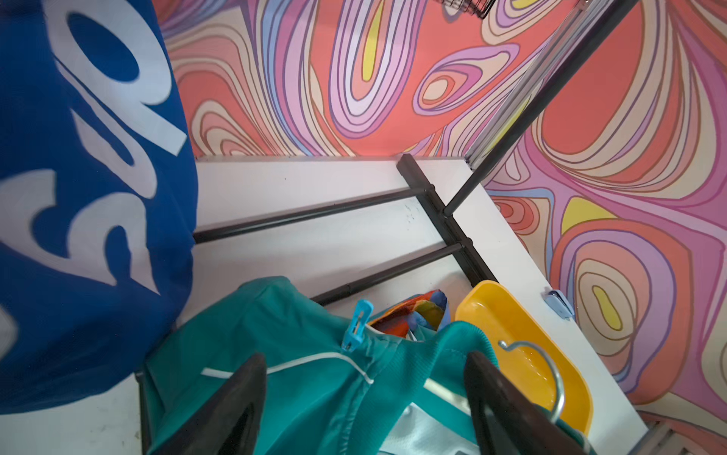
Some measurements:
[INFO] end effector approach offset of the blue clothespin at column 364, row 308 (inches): 3
